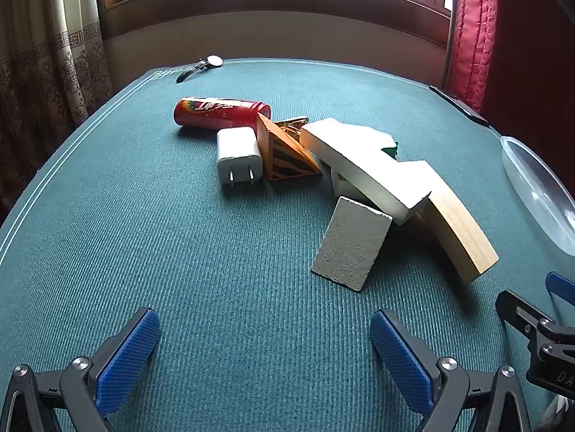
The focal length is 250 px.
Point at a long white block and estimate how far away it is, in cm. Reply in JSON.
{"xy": [399, 192], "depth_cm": 11.7}
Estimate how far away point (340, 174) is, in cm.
14.9
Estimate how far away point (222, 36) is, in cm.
51.3
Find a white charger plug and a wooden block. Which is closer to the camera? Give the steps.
White charger plug: pixel (239, 163), depth ≈ 15.6 cm
Wooden block: pixel (356, 231), depth ≈ 11.9 cm
Depths: 11.9 < 15.6
Closer: wooden block
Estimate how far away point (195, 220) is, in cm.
15.0
